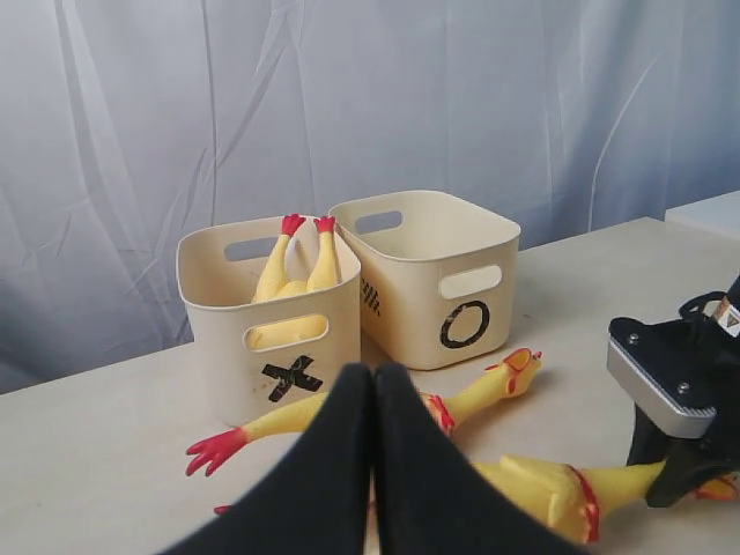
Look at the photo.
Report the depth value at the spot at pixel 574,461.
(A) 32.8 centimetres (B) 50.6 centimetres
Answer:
(B)
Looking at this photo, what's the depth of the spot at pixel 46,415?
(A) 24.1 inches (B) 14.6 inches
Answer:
(A)
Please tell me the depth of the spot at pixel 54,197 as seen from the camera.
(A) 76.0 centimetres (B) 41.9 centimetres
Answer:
(A)
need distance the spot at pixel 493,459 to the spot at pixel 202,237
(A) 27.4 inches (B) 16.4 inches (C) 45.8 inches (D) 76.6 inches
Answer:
(B)
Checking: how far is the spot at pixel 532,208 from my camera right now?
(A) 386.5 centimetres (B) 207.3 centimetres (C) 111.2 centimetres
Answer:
(C)
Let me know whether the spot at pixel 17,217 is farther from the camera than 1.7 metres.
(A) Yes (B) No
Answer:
(B)
